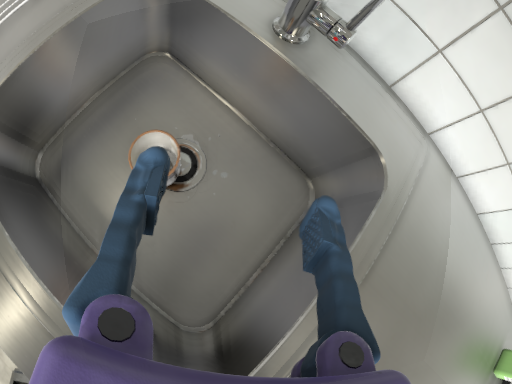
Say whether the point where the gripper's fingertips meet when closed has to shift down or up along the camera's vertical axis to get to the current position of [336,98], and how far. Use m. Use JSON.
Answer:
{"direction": "up", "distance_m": 0.118}

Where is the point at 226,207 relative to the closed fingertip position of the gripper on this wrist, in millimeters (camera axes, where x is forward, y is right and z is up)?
(267, -39, -24)

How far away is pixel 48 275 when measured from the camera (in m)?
0.188

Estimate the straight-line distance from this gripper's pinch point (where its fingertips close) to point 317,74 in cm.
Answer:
22.7

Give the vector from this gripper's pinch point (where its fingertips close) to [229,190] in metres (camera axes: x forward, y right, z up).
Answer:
(0.272, -0.035, 0.004)

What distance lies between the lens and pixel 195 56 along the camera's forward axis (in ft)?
1.249

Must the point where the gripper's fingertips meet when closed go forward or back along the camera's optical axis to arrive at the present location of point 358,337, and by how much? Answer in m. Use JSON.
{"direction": "back", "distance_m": 0.071}

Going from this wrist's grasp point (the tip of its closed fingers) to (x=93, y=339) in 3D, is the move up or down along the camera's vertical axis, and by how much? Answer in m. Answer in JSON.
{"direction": "down", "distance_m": 0.031}

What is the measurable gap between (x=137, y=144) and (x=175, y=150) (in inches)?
2.24

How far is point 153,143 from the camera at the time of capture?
1.137 ft

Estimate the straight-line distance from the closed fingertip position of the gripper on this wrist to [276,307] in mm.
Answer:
203

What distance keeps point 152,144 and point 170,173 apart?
0.076 metres

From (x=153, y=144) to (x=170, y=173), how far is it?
0.077 metres

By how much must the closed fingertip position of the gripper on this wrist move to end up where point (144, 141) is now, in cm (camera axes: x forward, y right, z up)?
(18.9, -15.0, 7.3)

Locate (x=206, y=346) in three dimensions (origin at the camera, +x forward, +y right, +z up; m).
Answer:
(0.309, -0.072, -0.225)

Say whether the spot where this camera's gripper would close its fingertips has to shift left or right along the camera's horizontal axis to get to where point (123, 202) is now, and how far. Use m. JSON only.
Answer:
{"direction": "left", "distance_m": 0.041}

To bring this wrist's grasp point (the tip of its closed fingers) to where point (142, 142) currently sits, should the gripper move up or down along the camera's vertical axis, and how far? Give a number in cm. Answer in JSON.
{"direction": "up", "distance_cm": 7.1}

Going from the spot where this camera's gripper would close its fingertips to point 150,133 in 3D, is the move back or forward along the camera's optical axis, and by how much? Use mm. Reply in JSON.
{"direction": "forward", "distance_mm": 178}

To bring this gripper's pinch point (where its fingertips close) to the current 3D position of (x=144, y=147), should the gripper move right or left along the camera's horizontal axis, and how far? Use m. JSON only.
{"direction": "left", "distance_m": 0.156}

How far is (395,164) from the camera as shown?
0.293 meters
